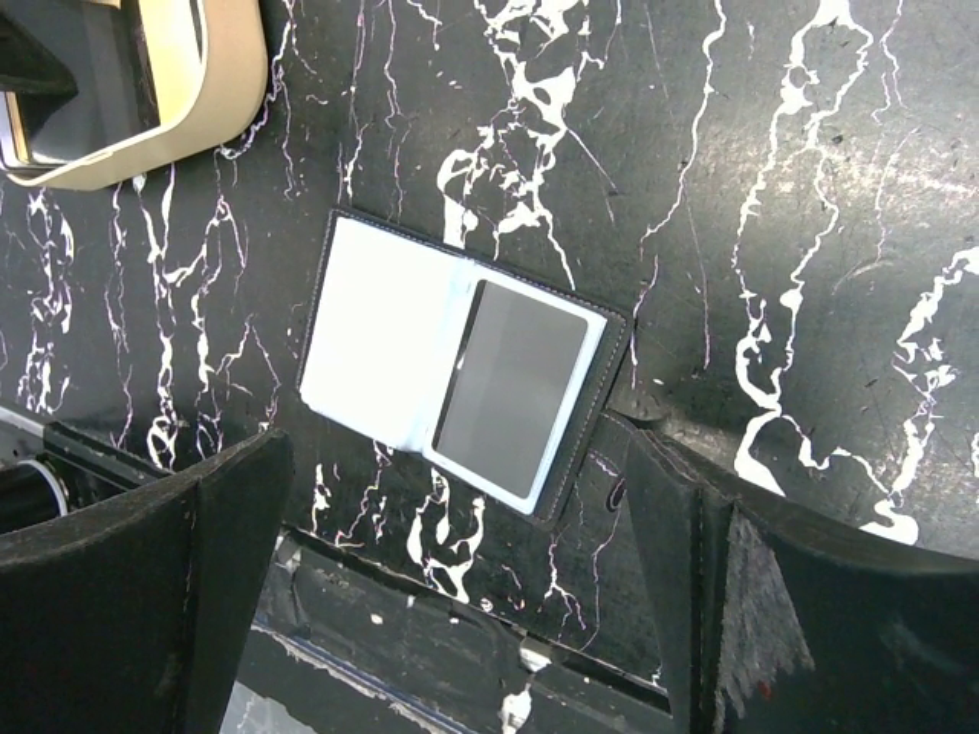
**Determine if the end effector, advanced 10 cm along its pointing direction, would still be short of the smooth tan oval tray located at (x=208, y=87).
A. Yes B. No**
A

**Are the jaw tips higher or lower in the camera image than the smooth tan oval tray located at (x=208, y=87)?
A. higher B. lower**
B

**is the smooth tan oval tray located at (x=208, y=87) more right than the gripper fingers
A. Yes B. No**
B

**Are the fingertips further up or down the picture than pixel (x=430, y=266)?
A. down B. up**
A

